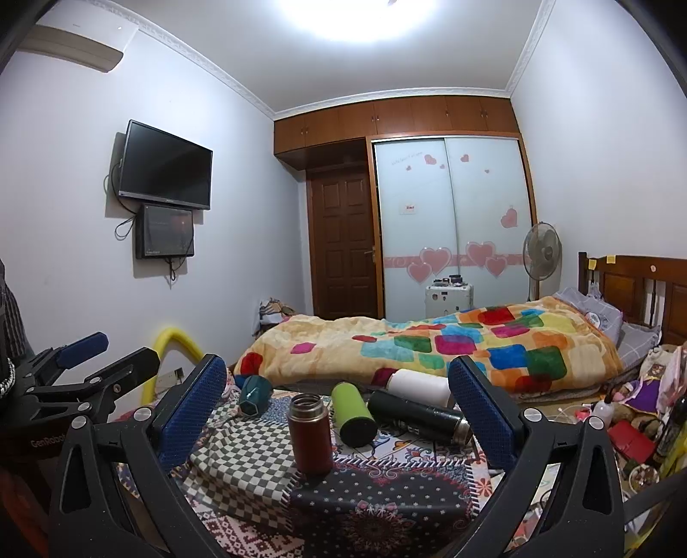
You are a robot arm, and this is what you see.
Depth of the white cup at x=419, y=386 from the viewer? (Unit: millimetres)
Somewhere near 474 millimetres.
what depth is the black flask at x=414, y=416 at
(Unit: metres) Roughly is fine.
Roughly 0.40 metres from the viewpoint.
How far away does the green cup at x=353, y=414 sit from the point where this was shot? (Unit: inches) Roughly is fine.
Roughly 16 inches from the viewpoint.
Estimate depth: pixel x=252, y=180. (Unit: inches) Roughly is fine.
Close to 87 inches.
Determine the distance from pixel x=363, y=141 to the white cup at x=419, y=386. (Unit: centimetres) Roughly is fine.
My estimate is 252 centimetres.
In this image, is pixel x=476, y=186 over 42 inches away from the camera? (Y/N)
Y
